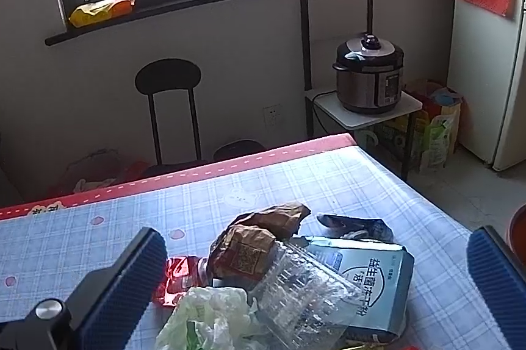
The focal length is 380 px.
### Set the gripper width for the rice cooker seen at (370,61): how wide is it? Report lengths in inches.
Roughly 10.3 in

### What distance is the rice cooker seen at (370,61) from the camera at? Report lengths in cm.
Roughly 140.2 cm

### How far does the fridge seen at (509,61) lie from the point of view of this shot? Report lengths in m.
Roughly 1.556 m

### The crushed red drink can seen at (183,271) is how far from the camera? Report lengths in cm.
Roughly 50.1 cm

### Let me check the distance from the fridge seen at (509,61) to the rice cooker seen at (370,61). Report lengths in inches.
Roughly 27.5 in

